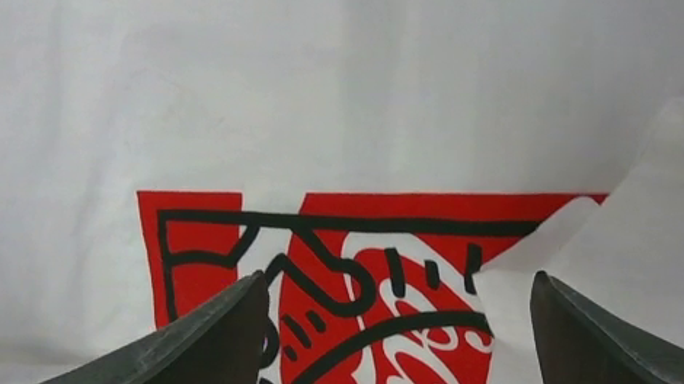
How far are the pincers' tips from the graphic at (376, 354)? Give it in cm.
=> Around 11 centimetres to the graphic at (376, 354).
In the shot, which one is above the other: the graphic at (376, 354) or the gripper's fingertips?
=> The gripper's fingertips appear above the graphic at (376, 354) in the shot.
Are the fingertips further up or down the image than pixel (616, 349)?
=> The fingertips are further up in the image.
